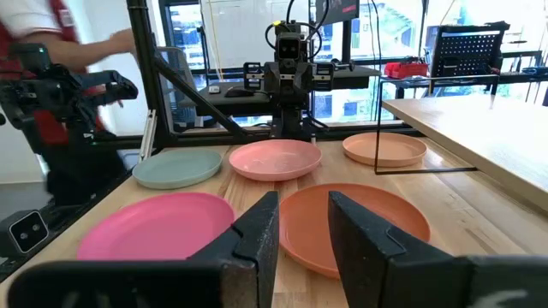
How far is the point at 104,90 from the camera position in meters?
0.86

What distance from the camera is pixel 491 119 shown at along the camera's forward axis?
13.58 inches

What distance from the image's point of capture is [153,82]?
711 millimetres

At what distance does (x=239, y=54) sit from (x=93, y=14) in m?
1.59

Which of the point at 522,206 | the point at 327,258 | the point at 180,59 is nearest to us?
the point at 327,258

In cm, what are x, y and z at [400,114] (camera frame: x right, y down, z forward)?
(18.3, -5.9, 41.8)

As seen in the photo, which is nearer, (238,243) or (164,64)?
(238,243)

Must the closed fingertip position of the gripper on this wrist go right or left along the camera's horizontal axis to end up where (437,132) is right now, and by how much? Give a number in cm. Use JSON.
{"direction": "right", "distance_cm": 16.8}

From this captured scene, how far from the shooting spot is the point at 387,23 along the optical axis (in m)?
3.30

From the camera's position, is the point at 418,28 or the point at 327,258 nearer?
the point at 327,258

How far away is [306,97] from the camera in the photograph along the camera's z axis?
713mm

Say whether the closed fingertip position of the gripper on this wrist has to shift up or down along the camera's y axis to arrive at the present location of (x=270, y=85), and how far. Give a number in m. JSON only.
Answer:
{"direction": "up", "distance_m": 0.151}

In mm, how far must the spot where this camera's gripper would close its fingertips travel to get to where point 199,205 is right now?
369

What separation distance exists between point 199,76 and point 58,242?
3.42 m

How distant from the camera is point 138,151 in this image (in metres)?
0.78

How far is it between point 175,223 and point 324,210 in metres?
0.23

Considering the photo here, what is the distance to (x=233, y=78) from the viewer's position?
128.15 inches

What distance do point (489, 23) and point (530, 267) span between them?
103.86 inches

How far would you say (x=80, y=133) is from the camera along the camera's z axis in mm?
777

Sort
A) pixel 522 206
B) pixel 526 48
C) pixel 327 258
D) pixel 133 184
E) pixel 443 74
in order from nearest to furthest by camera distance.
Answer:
pixel 327 258 < pixel 522 206 < pixel 133 184 < pixel 443 74 < pixel 526 48

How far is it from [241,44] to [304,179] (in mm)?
2911

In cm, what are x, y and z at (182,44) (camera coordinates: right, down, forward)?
(-121.1, -136.1, 345.6)

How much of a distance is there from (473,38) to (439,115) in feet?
7.17

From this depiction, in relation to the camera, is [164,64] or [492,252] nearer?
[492,252]

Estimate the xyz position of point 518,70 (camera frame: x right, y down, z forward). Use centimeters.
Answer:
(203.5, -70.6, 233.7)

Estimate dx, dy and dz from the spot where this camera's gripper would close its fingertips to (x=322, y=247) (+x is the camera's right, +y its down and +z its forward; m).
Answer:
(0.042, 0.098, 0.232)

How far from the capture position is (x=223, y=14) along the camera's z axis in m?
3.00
